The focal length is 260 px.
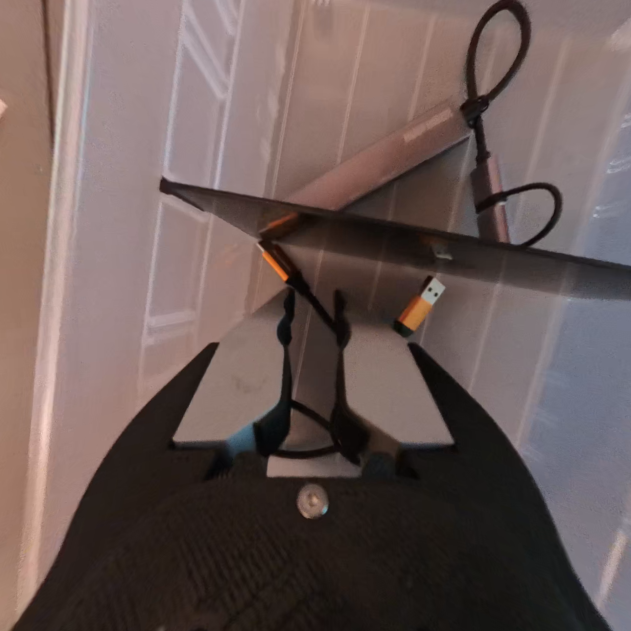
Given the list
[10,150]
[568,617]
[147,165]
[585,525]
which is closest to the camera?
[568,617]

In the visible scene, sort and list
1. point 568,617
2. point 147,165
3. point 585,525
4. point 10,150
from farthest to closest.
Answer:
point 10,150, point 585,525, point 147,165, point 568,617

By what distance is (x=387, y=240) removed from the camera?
0.098 meters

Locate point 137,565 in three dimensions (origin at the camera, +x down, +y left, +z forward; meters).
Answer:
(0.040, 0.028, 0.042)

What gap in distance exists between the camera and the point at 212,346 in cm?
9.3

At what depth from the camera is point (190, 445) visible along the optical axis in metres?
0.063

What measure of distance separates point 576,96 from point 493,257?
134mm

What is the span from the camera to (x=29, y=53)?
155 mm

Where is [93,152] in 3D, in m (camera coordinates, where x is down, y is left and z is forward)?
(-0.038, 0.051, 0.061)

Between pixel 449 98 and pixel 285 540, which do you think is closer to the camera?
pixel 285 540

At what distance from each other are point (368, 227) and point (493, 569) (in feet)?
0.263

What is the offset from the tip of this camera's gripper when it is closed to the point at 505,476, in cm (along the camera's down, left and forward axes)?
(4.9, -4.1, -9.6)

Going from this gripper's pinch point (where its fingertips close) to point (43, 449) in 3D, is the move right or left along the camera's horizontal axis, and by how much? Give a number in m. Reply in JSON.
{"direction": "left", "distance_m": 0.067}

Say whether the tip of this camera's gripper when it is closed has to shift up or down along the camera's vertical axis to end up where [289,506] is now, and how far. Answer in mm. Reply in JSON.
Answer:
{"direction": "down", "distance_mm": 50}

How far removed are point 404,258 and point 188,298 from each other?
0.101m

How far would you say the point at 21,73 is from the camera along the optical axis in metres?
0.156

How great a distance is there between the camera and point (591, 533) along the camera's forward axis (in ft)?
0.390

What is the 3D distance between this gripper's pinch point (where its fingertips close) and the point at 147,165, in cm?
9.5

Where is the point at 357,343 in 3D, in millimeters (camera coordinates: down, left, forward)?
(10, -15, 95)

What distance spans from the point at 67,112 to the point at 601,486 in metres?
0.226

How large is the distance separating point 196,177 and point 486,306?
16.0cm

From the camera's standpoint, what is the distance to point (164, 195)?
8.4 cm

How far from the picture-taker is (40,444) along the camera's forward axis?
0.216 ft

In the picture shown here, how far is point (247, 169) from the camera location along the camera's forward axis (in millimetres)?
134

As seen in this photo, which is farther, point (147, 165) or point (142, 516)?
point (147, 165)

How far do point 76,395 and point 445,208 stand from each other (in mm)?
179

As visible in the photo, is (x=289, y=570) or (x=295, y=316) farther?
(x=295, y=316)
